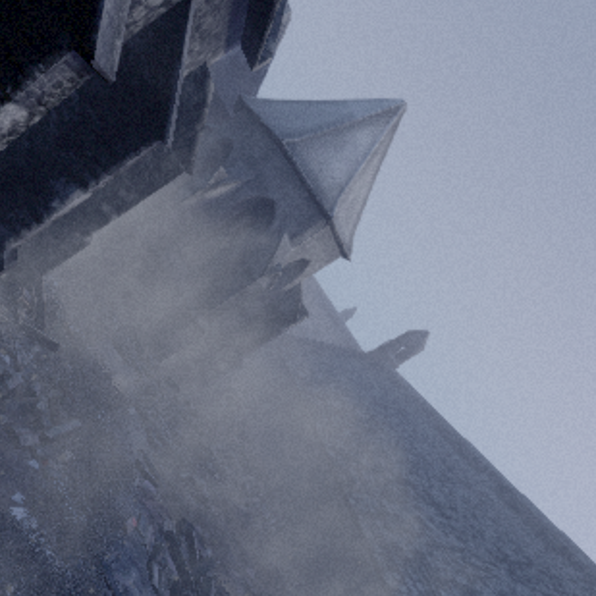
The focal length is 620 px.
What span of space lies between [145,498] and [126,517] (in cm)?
129

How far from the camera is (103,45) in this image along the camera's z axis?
3083 millimetres

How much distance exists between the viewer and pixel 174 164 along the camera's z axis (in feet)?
39.5

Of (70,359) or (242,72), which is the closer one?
(70,359)

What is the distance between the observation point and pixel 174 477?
578 inches

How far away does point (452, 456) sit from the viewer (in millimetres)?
32787

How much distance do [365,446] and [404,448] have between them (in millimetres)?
2541

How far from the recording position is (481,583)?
2021 centimetres

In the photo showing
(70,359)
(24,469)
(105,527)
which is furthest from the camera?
(70,359)

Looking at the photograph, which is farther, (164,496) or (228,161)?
(228,161)

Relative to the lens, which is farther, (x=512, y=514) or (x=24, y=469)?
(x=512, y=514)

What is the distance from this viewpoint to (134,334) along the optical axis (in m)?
19.7

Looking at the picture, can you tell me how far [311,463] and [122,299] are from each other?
12685 millimetres

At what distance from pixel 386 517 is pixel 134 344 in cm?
1129

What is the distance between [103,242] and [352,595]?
1330 centimetres

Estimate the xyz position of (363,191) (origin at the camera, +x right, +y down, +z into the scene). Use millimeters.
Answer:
(2064, -3627, 22319)

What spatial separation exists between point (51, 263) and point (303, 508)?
1659 cm

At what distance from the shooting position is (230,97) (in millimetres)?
24578

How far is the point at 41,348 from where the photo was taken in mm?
12047

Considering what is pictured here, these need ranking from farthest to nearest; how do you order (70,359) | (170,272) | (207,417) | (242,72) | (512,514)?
(512,514)
(242,72)
(207,417)
(170,272)
(70,359)

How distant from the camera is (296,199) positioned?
2007 centimetres

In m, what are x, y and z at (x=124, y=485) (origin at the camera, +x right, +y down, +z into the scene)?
(-3.62, 3.87, 12.13)

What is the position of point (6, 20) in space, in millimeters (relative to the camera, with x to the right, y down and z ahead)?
(-1422, -1344, 2864)
